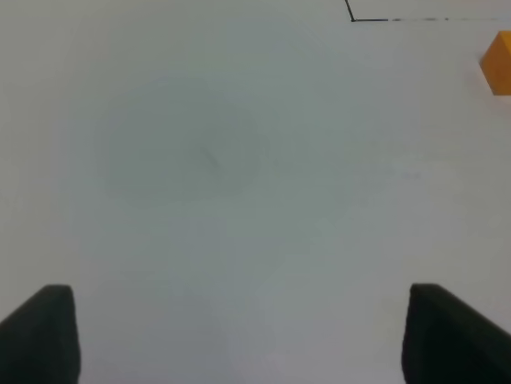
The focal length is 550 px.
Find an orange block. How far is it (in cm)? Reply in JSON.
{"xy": [500, 62], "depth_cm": 47.0}
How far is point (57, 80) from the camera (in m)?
0.441
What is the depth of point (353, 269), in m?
0.370
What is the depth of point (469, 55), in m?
0.500
